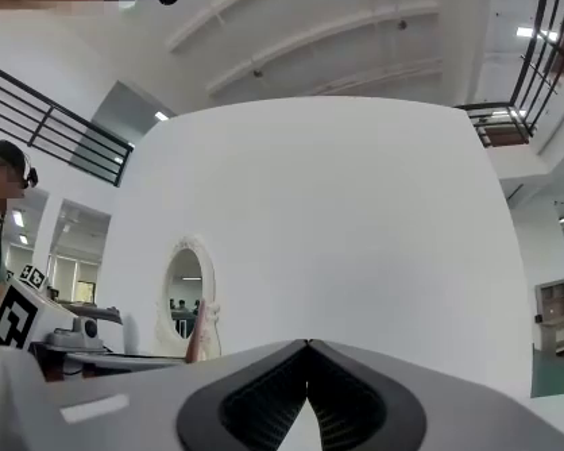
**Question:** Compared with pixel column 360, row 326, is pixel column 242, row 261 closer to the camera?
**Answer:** No.

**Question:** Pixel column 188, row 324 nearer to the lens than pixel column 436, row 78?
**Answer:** Yes.

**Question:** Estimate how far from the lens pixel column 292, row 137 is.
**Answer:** 116.6 centimeters.

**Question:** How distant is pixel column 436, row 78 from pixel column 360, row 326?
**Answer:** 604.2 centimeters.

